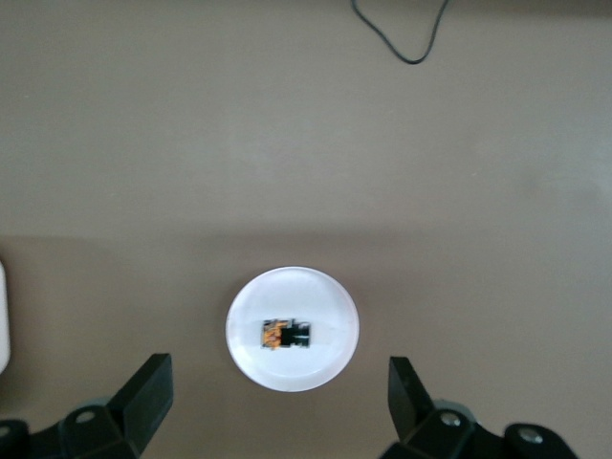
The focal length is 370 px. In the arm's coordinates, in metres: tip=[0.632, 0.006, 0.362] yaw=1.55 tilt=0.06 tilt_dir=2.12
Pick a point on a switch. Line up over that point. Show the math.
Switch: at (286, 333)
Spot straight below the gripper: (286, 251)
Gap right in the image ≈ -0.003 m
Gap up in the image ≈ -0.111 m
Image right, in the arm's axes = (cos(yaw), sin(yaw)) = (cos(1.55), sin(1.55)) = (0.021, 1.000)
Image up, in the arm's axes = (-sin(yaw), cos(yaw)) = (-1.000, 0.021)
Move = gap right · image right + gap up · image up = -0.003 · (0.021, 1.000) + (-0.111) · (-1.000, 0.021) = (0.111, -0.005) m
Goal = tip + move = (0.632, 0.006) + (0.111, -0.005) = (0.743, 0.001) m
Distance to move = √(0.111² + (-0.005)²) = 0.111 m
Lined up before the move (within 0.02 m)? 0.111 ≥ 0.02, so no
